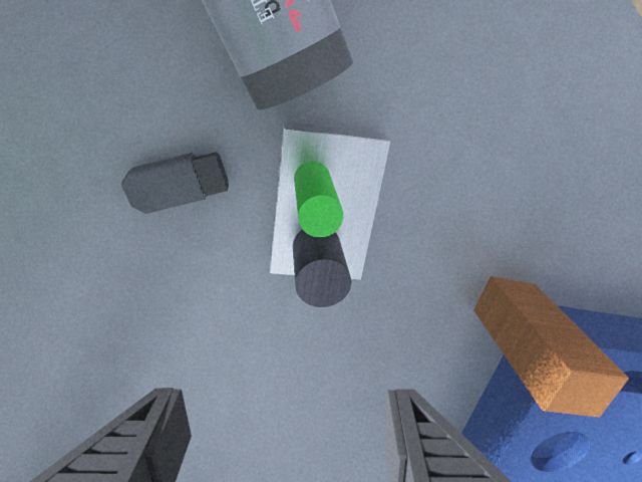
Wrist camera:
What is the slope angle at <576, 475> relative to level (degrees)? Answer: 0 degrees
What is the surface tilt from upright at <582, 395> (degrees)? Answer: 90 degrees
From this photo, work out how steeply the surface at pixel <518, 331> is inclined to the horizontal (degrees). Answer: 90 degrees
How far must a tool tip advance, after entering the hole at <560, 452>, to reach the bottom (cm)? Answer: 1.1 cm
